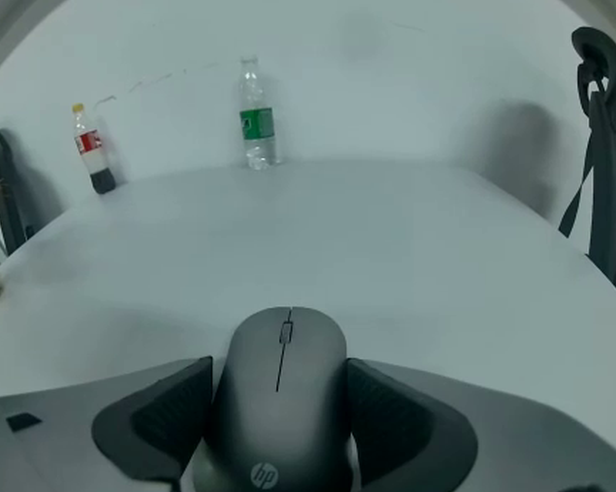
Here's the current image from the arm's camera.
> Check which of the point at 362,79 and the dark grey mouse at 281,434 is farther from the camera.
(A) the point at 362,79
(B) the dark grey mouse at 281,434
A
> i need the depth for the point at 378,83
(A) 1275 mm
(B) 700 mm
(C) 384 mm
C
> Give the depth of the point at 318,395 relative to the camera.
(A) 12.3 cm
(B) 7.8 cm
B
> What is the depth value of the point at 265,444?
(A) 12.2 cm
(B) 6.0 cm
B
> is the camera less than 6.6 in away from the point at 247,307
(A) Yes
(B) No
A
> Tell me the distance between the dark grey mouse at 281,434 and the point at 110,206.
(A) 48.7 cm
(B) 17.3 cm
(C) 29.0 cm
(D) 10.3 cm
A
